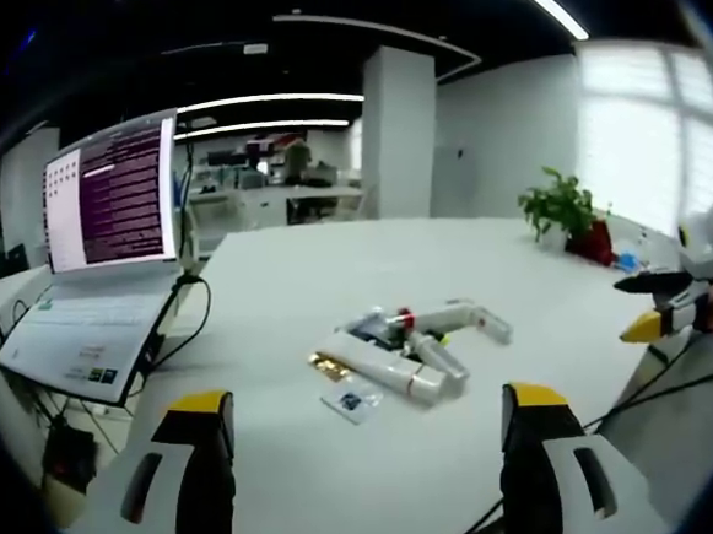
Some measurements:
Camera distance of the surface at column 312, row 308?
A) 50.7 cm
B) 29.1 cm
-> A) 50.7 cm
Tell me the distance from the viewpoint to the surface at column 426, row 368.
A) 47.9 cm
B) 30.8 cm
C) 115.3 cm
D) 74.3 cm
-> B) 30.8 cm
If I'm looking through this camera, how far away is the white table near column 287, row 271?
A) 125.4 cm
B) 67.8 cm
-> B) 67.8 cm
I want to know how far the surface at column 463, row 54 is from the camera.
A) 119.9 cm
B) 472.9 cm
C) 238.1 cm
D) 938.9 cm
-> C) 238.1 cm
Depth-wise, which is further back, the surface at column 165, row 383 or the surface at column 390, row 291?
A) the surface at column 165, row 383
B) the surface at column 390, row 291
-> B) the surface at column 390, row 291
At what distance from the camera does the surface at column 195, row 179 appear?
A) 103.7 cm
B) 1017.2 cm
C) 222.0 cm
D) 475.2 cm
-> D) 475.2 cm
